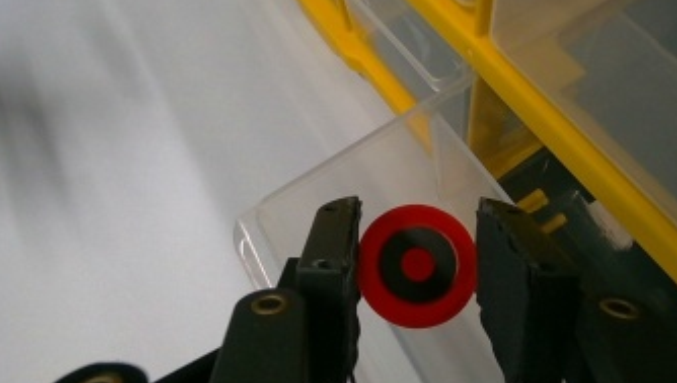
How far away from the viewer does the spot at <3, 183> sit?
[A] 16.5 centimeters
[B] 61.8 centimeters
[C] 31.9 centimeters
Answer: [C] 31.9 centimeters
Say whether the spot at <3, 203> sits closer to the lens than the spot at <653, 339> does.
[A] No
[B] Yes
Answer: [A] No
For this image, is the spot at <333, 152> less than 20 centimeters away from the camera?
[A] Yes
[B] No
Answer: [B] No
